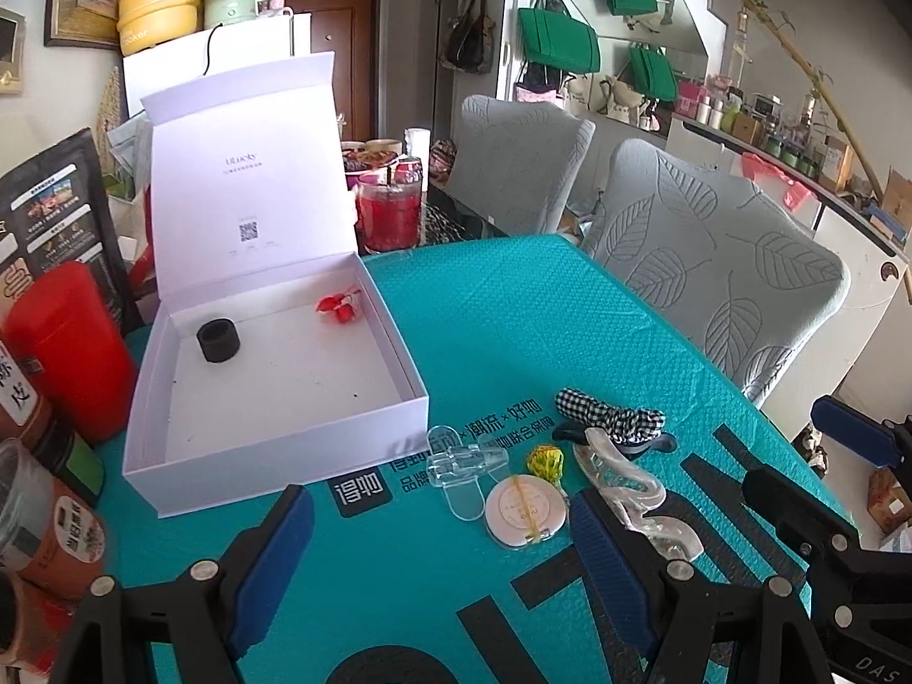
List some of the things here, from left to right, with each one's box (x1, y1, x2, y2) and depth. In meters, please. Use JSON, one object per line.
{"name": "white cardboard box", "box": [123, 53, 428, 516], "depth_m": 0.344}
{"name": "black cylindrical ring", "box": [197, 318, 240, 363], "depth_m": 0.324}
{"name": "clear plastic hair clip", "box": [427, 426, 509, 522], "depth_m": 0.254}
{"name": "gray covered chair", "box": [446, 95, 595, 235], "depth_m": 0.788}
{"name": "round pink compact", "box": [484, 475, 567, 549], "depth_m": 0.242}
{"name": "yellow wrapped candy", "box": [526, 445, 564, 489], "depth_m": 0.258}
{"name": "checkered hair clip", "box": [555, 388, 666, 445], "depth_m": 0.257}
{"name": "clear plastic hair clip", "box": [574, 428, 704, 562], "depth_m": 0.228}
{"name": "gray covered chair", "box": [581, 140, 850, 407], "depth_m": 0.417}

